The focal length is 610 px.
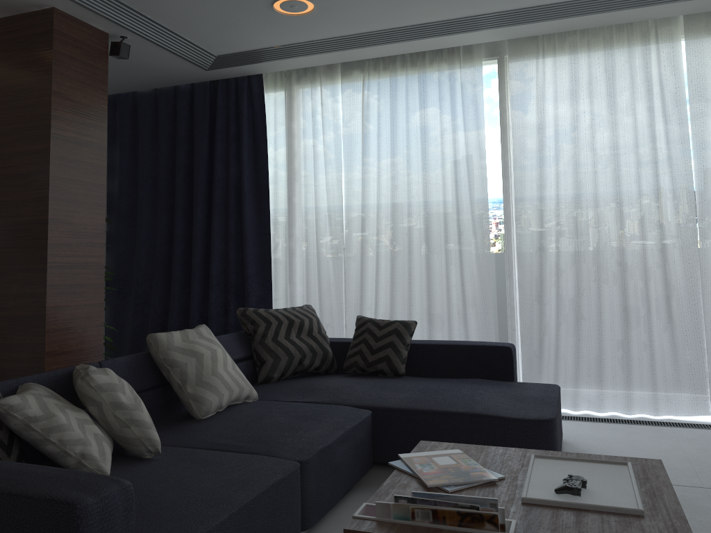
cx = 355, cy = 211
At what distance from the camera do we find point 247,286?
4.86 m

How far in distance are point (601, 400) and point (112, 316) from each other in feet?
12.9

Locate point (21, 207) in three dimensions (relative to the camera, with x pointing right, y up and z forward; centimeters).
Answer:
(-196, 2, 360)

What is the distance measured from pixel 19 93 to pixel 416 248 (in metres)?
2.79

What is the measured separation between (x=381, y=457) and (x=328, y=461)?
0.64 m

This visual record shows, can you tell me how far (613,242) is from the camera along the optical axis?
4.04 meters

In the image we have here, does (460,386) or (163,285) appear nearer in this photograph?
(460,386)

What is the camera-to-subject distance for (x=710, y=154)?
3.89 meters

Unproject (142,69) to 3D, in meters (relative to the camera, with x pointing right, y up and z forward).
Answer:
(-1.66, 1.11, 4.79)

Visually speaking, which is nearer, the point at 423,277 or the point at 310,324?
the point at 310,324

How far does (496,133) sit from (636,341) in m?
1.69

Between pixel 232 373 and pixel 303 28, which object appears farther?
pixel 303 28

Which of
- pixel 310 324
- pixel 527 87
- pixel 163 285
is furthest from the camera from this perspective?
pixel 163 285

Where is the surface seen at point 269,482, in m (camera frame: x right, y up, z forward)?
(-0.28, -0.87, 1.97)

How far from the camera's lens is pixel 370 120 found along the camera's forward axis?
470cm

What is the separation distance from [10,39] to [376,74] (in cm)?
248

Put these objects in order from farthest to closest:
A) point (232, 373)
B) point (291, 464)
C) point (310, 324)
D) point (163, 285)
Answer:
point (163, 285)
point (310, 324)
point (232, 373)
point (291, 464)

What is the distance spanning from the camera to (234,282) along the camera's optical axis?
4938 mm

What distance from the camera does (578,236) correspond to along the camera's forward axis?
406cm

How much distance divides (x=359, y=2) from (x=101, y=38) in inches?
67.6

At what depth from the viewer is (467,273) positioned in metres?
4.37

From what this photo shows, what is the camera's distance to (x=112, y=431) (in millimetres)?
2145

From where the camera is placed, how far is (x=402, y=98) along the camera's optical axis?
4.68m
